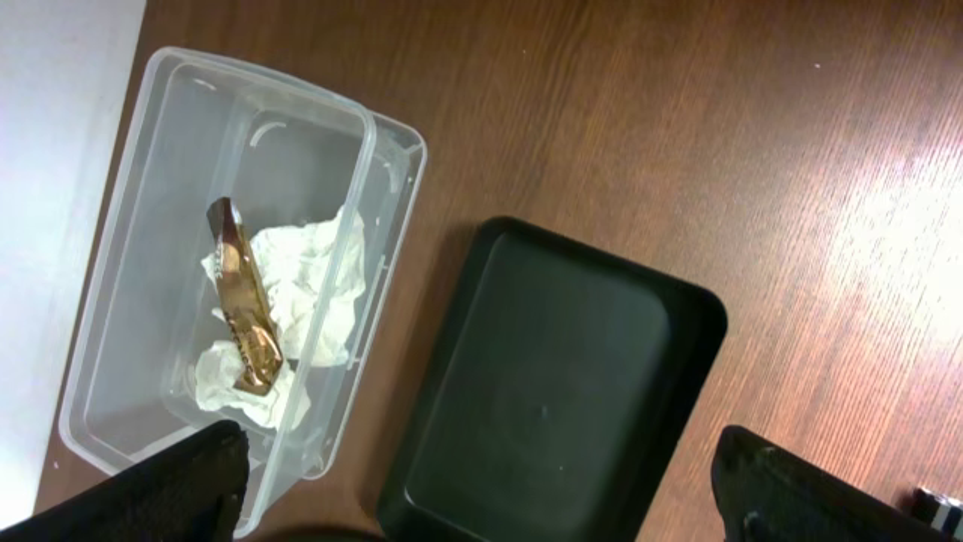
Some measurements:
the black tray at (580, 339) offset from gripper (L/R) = 0.079 metres right
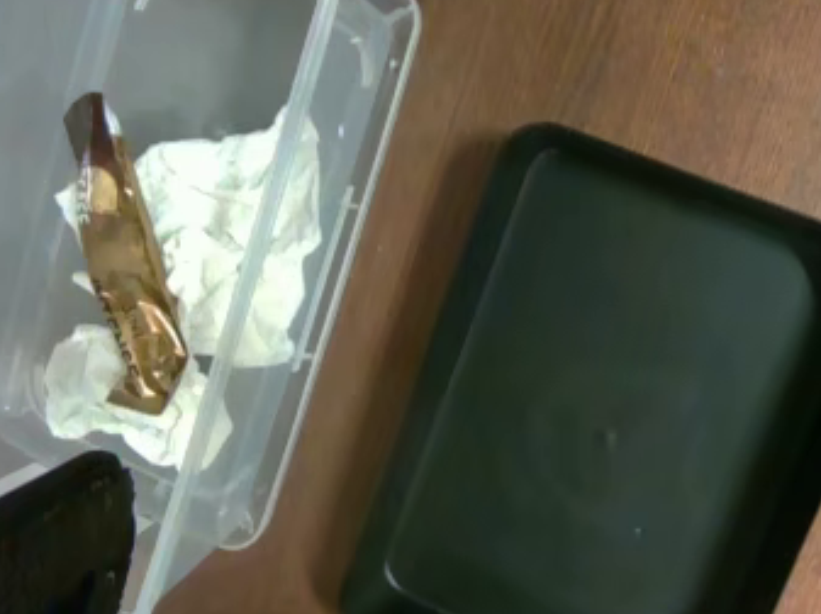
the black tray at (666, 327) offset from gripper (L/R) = 0.077 metres right
